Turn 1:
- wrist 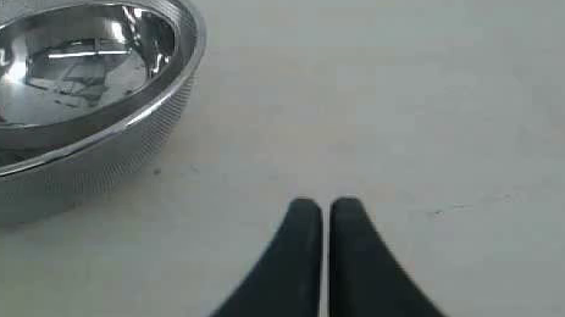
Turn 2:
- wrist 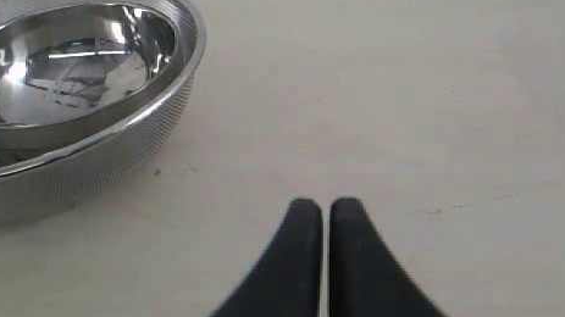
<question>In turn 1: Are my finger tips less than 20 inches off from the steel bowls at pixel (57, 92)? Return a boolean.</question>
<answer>true</answer>
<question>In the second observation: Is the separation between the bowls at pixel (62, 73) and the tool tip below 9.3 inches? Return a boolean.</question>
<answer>false</answer>
